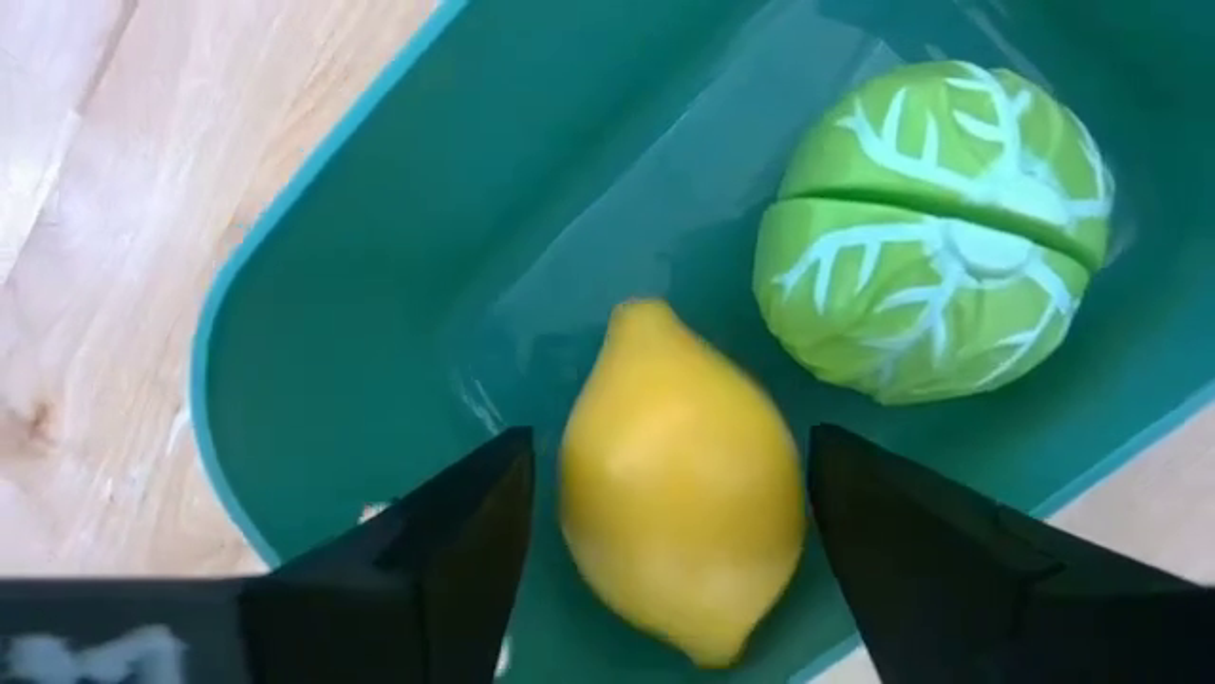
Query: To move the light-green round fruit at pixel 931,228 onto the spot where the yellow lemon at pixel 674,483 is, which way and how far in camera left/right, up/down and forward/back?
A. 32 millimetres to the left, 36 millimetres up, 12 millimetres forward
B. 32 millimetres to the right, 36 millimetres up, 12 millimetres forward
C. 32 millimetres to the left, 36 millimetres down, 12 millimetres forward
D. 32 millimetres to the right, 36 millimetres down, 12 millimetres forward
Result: C.
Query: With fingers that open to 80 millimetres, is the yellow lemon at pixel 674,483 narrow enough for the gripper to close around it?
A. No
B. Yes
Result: B.
